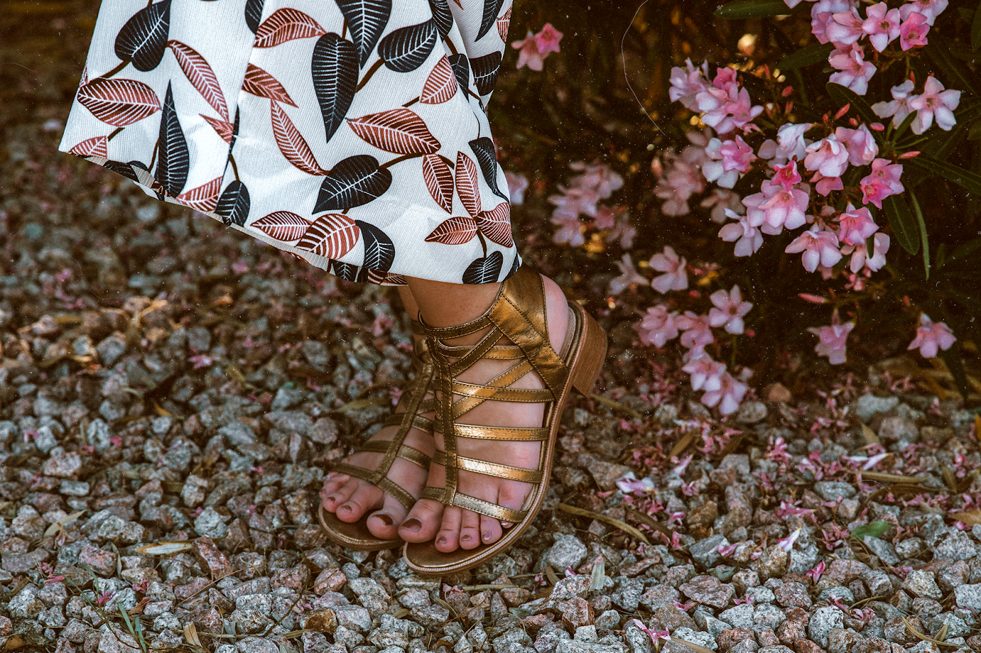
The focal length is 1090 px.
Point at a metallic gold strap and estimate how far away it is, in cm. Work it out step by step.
Position in the image: (490, 468)
Opposite edges: (433, 457), (541, 478)
Size in the image = √((541 - 433)² + (478 - 457)²) = 110 px
True size ≈ 7.8 cm
Depth = focal length · true size / size in the image = 1090 · 7.8 / 110 = 77.3 cm
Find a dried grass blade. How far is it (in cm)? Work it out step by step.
Position in the image: (606, 520)
Opposite edges: (558, 504), (650, 540)
Size in the image = √((650 - 558)² + (540 - 504)²) = 99 px
True size ≈ 7.0 cm
Depth = focal length · true size / size in the image = 1090 · 7.0 / 99 = 77.1 cm
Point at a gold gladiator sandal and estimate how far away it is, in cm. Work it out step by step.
Position in the image: (530, 358)
Opposite edges: (447, 573), (542, 282)
Size in the image = √((542 - 447)² + (573 - 282)²) = 306 px
True size ≈ 21.8 cm
Depth = focal length · true size / size in the image = 1090 · 21.8 / 306 = 77.7 cm
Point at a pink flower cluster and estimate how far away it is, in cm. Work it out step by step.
Position in the image: (699, 340)
Opposite edges: (665, 248), (736, 409)
Size in the image = √((736 - 665)² + (409 - 248)²) = 176 px
True size ≈ 14.1 cm
Depth = focal length · true size / size in the image = 1090 · 14.1 / 176 = 87.3 cm
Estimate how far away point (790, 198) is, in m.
0.732
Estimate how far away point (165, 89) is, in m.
0.621
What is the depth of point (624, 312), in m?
1.005
